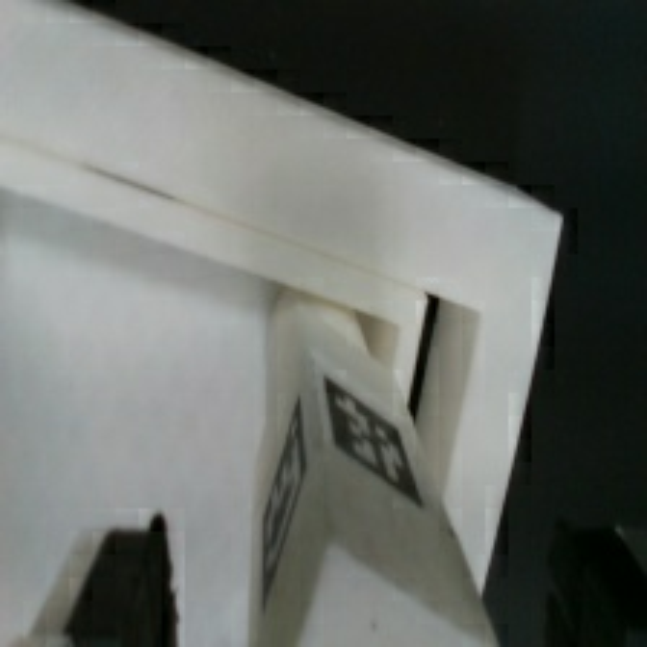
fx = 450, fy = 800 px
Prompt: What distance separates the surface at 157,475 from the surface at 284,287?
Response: 6.2 centimeters.

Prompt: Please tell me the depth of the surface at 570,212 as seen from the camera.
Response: 17.0 centimeters.

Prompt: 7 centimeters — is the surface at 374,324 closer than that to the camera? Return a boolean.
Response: False

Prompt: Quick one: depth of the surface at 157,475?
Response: 16.8 centimeters.

